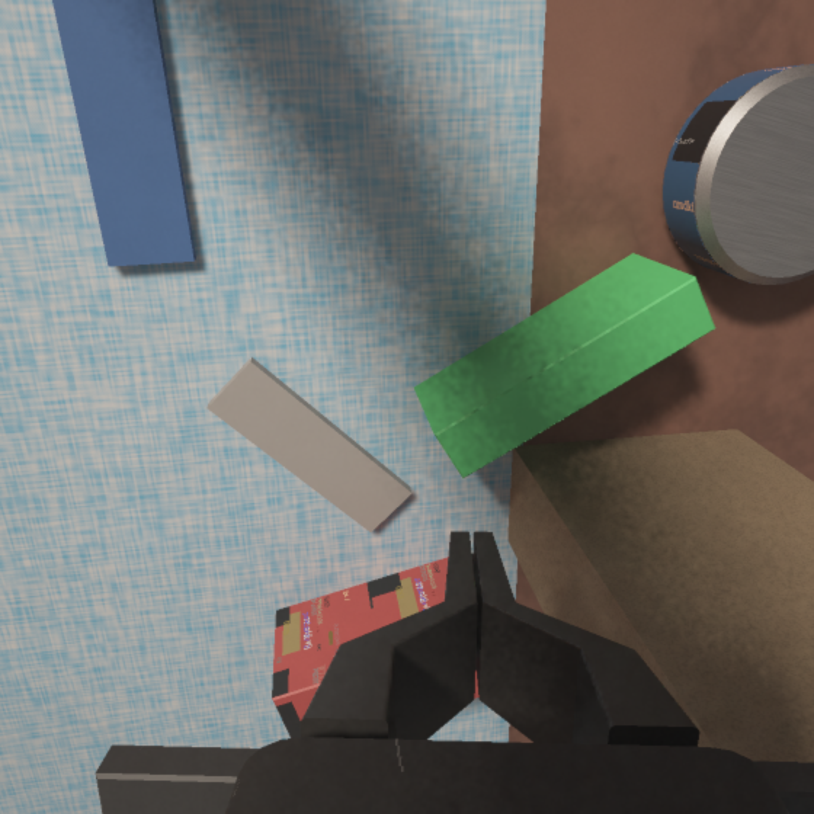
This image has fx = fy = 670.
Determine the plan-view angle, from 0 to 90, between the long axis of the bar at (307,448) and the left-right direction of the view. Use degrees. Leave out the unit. 45
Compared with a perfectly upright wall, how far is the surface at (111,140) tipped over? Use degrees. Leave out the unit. 90
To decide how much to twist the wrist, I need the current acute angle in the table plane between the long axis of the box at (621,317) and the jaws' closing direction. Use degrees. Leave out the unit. 30
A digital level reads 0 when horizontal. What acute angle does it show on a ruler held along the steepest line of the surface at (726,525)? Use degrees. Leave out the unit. 90
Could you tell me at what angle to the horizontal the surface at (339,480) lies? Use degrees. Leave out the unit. 0
